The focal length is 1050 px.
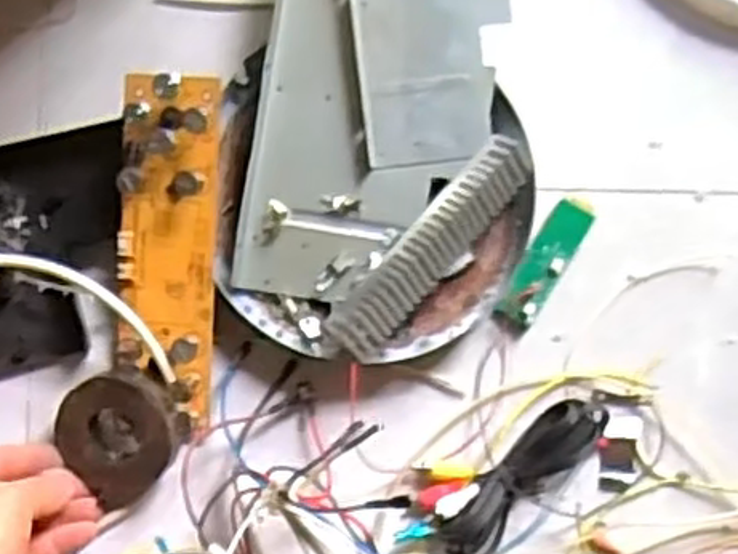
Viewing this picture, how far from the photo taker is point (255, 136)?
61.1 cm

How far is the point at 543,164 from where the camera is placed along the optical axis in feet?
2.091

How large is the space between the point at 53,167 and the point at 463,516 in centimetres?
32.0

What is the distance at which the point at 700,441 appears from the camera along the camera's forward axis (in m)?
0.623

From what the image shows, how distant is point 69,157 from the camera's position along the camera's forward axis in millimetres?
646

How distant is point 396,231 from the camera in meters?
0.616

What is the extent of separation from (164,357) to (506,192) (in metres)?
0.218

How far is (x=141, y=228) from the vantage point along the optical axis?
59.6 cm

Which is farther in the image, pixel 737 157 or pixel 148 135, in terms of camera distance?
pixel 737 157

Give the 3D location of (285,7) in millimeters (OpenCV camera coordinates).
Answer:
(-48, -156, 620)

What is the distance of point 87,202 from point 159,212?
0.064 meters

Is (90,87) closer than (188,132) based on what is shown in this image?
No

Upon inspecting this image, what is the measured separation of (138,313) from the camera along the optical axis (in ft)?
1.962

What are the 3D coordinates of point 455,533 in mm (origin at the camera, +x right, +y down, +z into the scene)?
(50, 147, 598)

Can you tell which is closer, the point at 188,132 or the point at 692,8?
the point at 188,132

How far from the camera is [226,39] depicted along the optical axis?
0.650 metres

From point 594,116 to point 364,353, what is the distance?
8.16 inches

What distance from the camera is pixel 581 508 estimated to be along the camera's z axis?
0.607 m

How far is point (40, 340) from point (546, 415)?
11.79 inches

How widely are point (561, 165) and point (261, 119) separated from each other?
0.181 metres

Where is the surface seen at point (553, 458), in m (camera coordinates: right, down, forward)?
(0.107, 0.106, 0.609)
